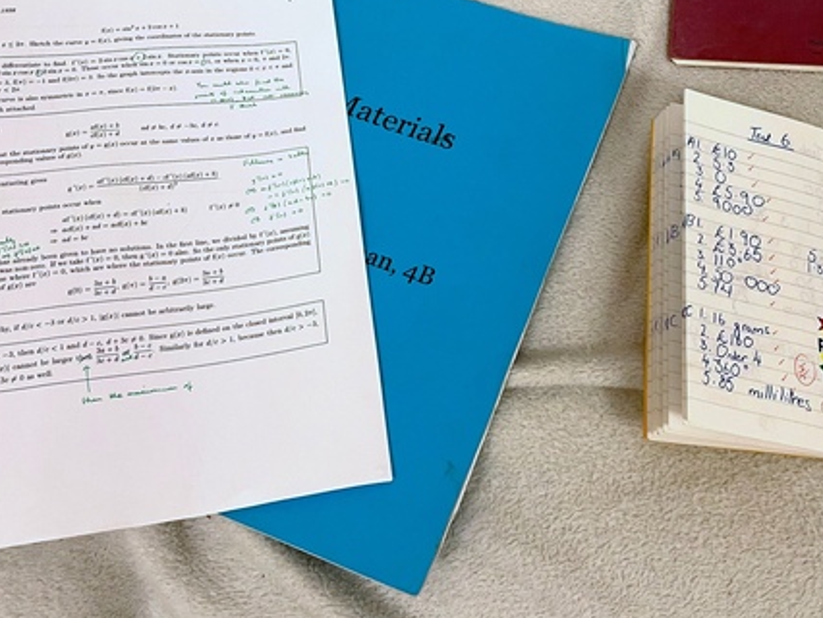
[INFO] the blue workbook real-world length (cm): 29.8
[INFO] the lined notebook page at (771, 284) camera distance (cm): 57.2
